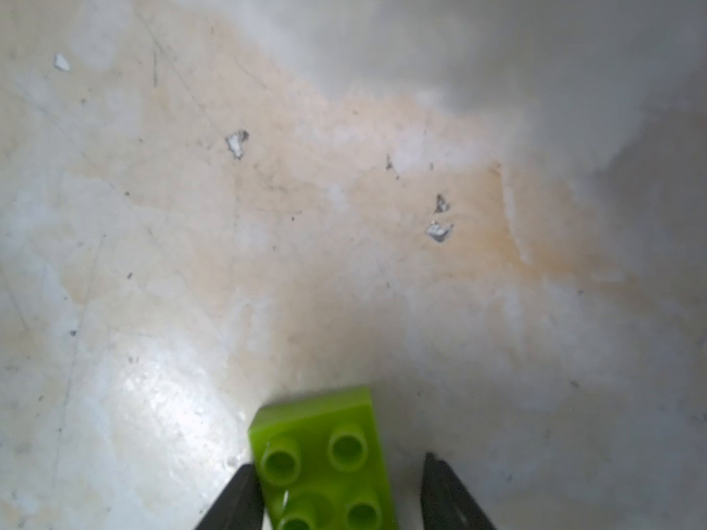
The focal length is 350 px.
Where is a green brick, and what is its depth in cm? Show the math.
Position in the image: (315, 440)
Edges: (270, 518), (390, 493)
Apparent span = √((390 − 270)² + (518 − 493)²) = 123 px
Real span ≈ 2.8 cm
Depth = focal length × real span ÷ apparent span = 350 × 2.8 ÷ 123 = 8.0 cm
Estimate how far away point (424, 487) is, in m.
0.09
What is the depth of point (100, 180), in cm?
8.3
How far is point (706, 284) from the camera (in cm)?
8.3
